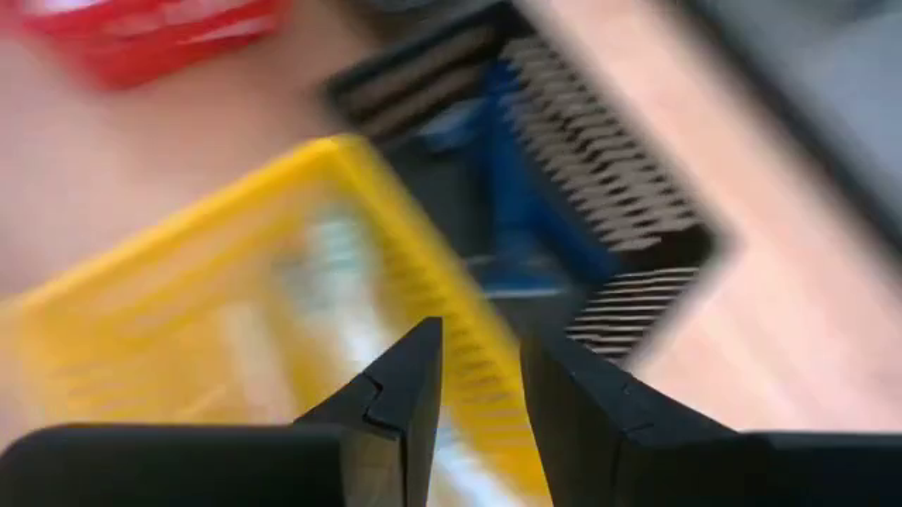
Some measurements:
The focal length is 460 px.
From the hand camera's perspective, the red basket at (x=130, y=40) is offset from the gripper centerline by 7 centimetres up.
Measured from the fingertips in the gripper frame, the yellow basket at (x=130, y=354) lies 13 centimetres to the left, 4 centimetres down and 4 centimetres forward.
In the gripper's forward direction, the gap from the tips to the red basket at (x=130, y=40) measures 10 centimetres.
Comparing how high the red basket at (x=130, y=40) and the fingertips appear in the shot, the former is higher.
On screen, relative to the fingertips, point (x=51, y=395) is lower.
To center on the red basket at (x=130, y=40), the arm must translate left.
